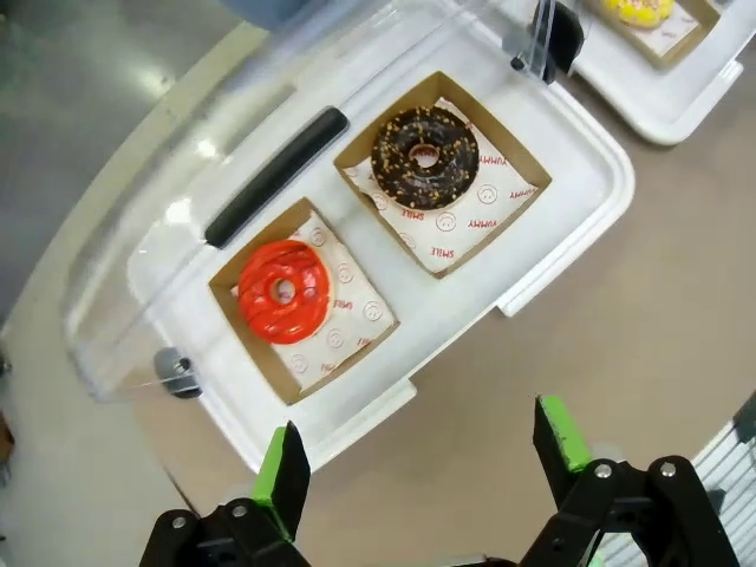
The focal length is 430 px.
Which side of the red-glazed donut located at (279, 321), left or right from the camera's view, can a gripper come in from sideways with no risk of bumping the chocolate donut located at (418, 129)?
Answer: left
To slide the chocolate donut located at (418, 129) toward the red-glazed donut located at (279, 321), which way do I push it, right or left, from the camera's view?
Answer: left
